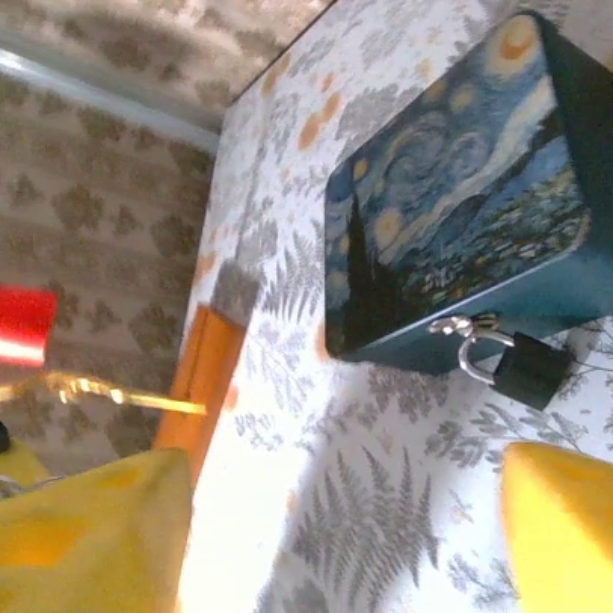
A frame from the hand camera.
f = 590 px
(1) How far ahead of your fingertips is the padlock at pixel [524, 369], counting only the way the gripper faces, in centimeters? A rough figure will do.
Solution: Estimated 16 cm.
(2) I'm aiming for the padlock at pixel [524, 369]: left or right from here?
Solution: Going by the photo, right.
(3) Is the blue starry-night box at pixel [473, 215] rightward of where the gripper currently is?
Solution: yes
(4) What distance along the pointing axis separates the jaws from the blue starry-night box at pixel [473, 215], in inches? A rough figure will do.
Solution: That'd be 7 in.
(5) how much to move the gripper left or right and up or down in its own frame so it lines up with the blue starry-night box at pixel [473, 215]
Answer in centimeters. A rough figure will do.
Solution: Shift 6 cm to the right and 3 cm down.
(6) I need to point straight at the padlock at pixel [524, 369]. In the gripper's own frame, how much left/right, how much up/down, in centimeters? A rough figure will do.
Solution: To line the gripper up with the padlock at pixel [524, 369] in its own frame, it should move 9 cm to the right and 10 cm down.
